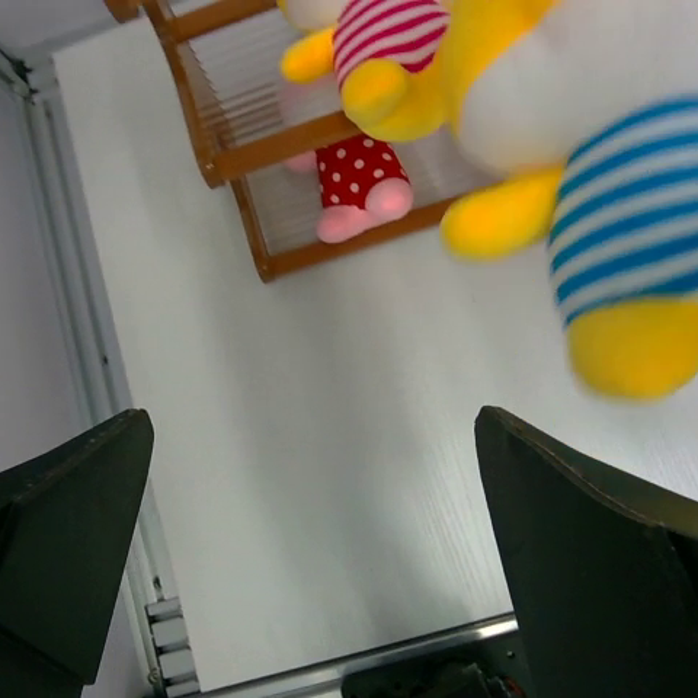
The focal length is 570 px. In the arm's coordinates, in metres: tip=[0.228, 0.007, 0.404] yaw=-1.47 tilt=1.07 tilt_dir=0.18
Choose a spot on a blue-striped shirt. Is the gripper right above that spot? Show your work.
Blue-striped shirt: at (659, 217)
Where the gripper would land: (381, 451)
Error right in the image ≈ 0.101 m
Error up in the image ≈ 0.060 m
Image right, in the arm's axes = (cos(yaw), sin(yaw)) = (cos(-1.47), sin(-1.47)) = (0.101, -0.995)
Image up, in the arm's axes = (-sin(yaw), cos(yaw)) = (0.995, 0.101)
Move = error right · image right + error up · image up = 0.101 · (0.101, -0.995) + 0.060 · (0.995, 0.101) = (0.070, -0.094) m
Goal = tip + move = (0.228, 0.007) + (0.070, -0.094) = (0.298, -0.087) m
Distance to move = √(0.070² + (-0.094)²) = 0.117 m
Lined up (within 0.02 m)? 0.117 ≥ 0.02, so no
